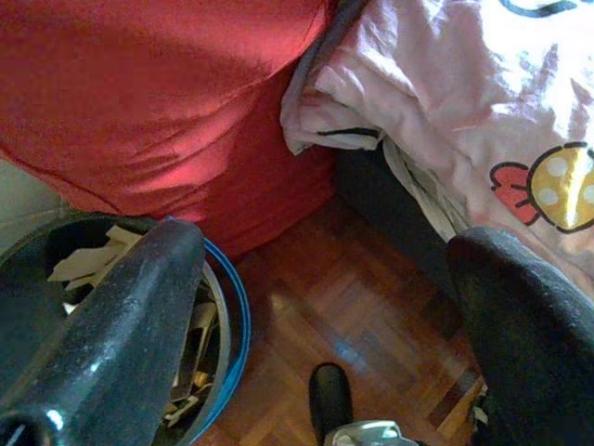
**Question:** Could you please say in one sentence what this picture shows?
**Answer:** A gripper's two dark fingers are held over a wooden floor, with a round bin, a red fabric item and a pink printed cloth around them.

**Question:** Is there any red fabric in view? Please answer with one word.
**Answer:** Yes

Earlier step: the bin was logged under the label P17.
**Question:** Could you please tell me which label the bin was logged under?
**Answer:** The bin was logged under the label P17.

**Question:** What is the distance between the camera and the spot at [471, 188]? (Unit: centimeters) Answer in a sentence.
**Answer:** The picture puts the spot at [471, 188] at a depth of 35.1 centimeters.

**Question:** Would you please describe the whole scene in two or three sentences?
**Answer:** The view looks down between two dark gripper fingers at a brown parquet floor. On the left is a round dark container with a blue rim holding scraps that look like paper or cardboard, with a large red fabric item above it. On the right, a pale pink cloth with a cartoon candy print lies over a dark edge.

